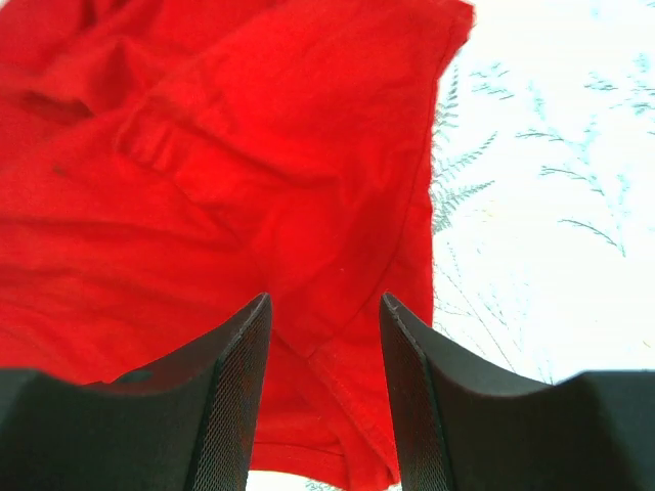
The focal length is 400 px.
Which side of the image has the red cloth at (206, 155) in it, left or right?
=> left
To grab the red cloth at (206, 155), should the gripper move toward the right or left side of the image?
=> left
